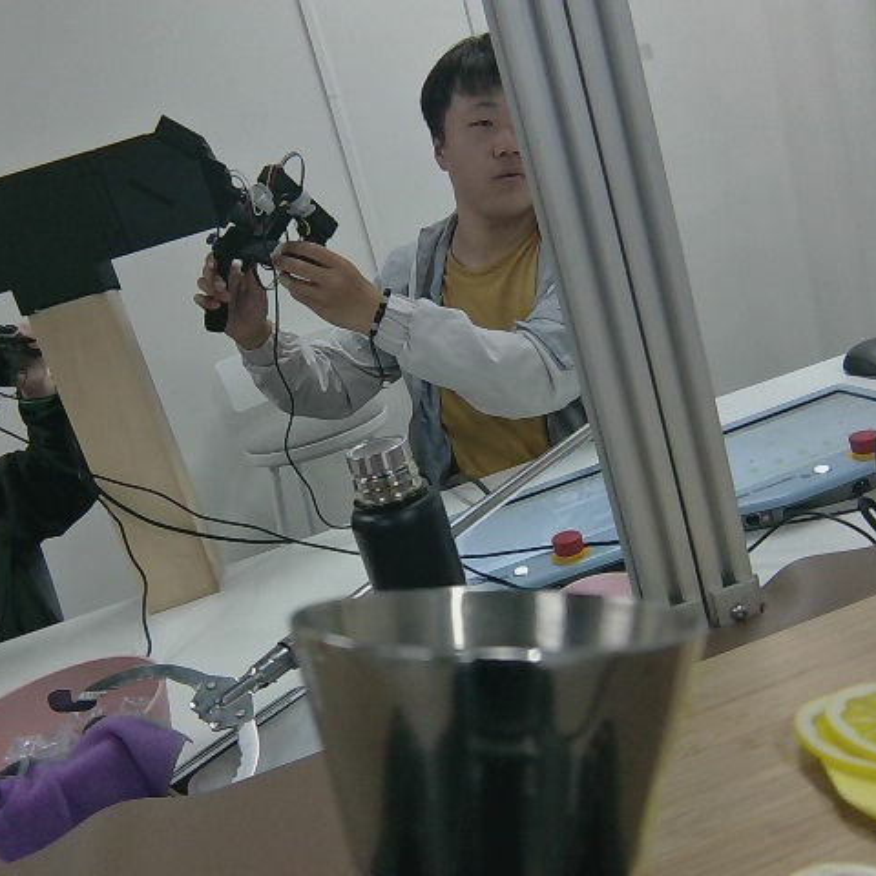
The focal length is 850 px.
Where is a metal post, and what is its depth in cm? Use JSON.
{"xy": [568, 53], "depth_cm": 39.9}
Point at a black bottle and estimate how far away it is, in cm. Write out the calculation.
Location: (402, 530)
Endpoints: (352, 531), (441, 504)
Size in pixels = √((441 - 352)² + (531 - 504)²) = 93 px
Actual size ≈ 6.7 cm
Depth = focal length × actual size / size in pixels = 850 × 6.7 / 93 = 61.2 cm
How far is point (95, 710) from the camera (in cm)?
62.9
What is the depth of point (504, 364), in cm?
105.2
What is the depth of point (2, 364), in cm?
122.6
